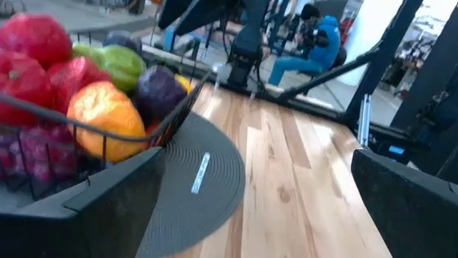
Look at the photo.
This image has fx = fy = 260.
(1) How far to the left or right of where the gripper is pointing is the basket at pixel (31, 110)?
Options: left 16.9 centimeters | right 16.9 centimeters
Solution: left 16.9 centimeters
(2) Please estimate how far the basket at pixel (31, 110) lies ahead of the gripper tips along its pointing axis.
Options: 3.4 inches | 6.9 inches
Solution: 3.4 inches
